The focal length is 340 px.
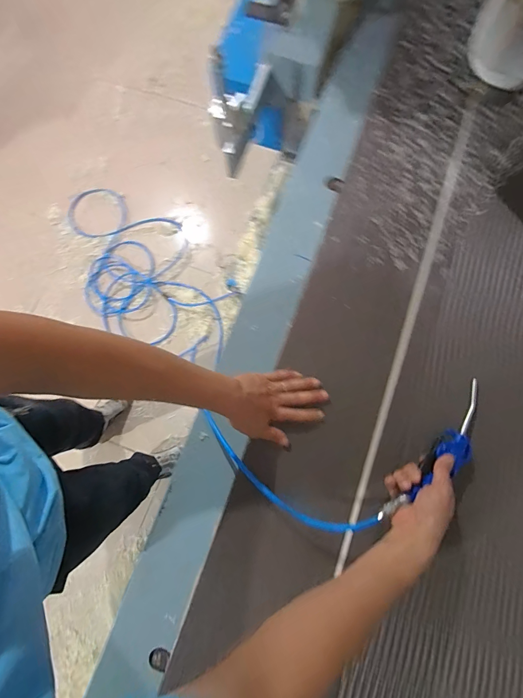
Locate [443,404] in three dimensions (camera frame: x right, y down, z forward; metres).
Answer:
(0.308, 0.093, 0.571)

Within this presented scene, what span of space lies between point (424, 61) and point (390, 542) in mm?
919

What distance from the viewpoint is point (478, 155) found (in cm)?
67.4

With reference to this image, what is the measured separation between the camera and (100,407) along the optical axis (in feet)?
4.194

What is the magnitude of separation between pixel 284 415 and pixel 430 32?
86.1 cm

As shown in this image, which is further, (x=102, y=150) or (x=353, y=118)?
(x=102, y=150)

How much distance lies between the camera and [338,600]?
0.387m

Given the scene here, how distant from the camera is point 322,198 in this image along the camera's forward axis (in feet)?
2.388

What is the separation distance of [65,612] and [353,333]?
1.420 m

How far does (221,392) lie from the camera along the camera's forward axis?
0.455 metres

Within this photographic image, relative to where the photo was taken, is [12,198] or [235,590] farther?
[12,198]

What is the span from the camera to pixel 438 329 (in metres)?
0.608

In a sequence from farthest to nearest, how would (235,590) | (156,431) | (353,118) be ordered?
(156,431) > (353,118) > (235,590)

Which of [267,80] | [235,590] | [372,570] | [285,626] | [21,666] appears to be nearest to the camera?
[21,666]

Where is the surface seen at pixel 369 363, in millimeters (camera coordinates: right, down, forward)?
(198, 27, 618)

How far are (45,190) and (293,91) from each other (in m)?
1.300

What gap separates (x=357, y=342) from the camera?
24.82 inches

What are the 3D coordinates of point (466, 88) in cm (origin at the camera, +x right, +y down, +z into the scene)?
(41.7, -53.0, 69.0)

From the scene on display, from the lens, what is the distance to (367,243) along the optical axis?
0.640 m

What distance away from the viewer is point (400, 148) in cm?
68.2

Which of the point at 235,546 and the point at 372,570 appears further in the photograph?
the point at 235,546

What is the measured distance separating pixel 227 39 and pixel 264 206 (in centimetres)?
53.8

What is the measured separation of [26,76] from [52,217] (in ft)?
3.003
